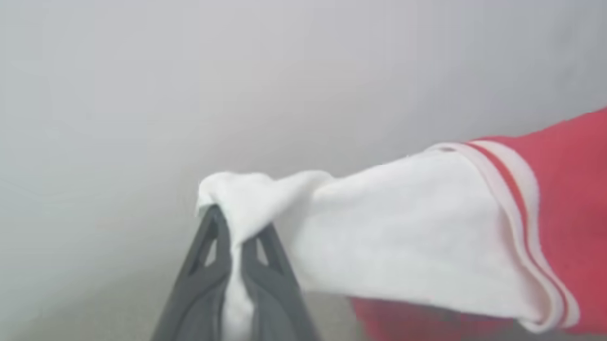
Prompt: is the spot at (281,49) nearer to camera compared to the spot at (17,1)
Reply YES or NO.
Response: NO

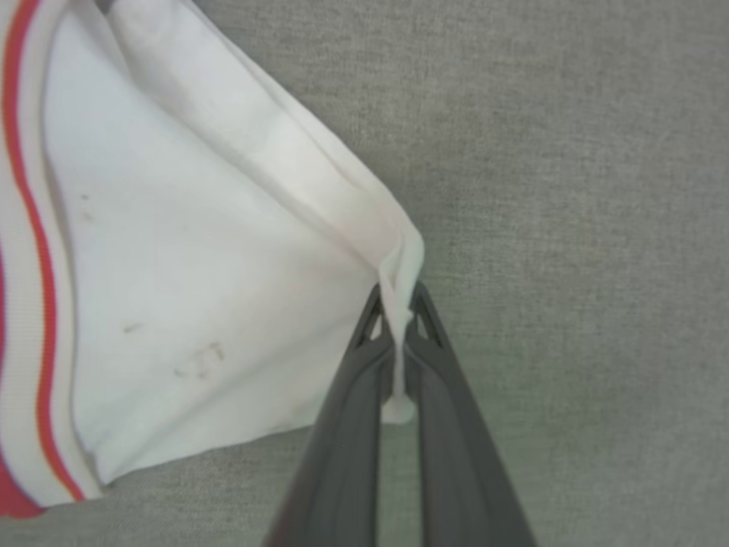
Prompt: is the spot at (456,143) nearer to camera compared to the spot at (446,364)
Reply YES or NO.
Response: NO

